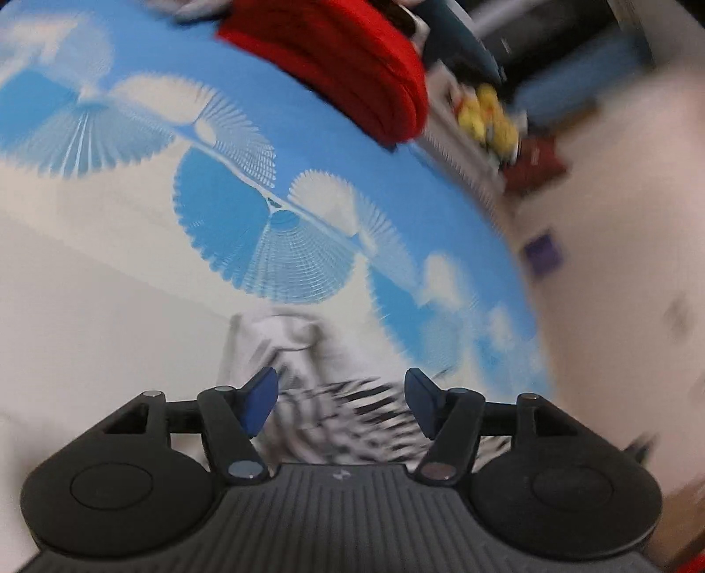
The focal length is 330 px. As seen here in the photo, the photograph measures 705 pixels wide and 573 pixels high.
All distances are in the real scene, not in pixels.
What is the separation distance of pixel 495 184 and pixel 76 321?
1.642 meters

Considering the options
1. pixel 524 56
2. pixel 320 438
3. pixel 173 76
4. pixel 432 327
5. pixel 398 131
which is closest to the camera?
pixel 320 438

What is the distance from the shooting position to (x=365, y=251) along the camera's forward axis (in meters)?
0.501

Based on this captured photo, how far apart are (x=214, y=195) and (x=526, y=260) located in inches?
59.34

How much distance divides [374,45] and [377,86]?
4.19 inches

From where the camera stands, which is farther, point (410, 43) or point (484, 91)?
point (484, 91)

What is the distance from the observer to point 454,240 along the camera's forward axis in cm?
82.6

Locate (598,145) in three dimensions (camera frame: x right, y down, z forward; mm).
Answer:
(1318, -783, 1213)

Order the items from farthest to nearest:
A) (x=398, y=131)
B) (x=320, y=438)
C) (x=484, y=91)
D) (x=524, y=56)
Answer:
(x=524, y=56) → (x=484, y=91) → (x=398, y=131) → (x=320, y=438)

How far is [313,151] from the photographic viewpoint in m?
0.538

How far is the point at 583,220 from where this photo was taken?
1.382m

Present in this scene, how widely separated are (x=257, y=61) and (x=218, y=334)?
0.609m

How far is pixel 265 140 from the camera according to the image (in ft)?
1.489

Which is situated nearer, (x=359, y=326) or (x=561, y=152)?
(x=359, y=326)

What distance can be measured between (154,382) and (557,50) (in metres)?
2.614

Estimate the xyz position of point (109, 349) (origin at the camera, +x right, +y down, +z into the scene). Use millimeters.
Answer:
(-177, 41, 199)

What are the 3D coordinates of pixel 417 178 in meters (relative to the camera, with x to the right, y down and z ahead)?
(0.194, -0.321, 0.857)

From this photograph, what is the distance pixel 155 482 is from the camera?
4.9cm

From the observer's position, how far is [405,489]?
5.5 cm

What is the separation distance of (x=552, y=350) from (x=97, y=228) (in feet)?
4.379

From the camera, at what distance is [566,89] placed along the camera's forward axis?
1.401 metres

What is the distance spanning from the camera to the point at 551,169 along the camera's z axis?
4.252ft

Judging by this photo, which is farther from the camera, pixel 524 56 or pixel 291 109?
pixel 524 56
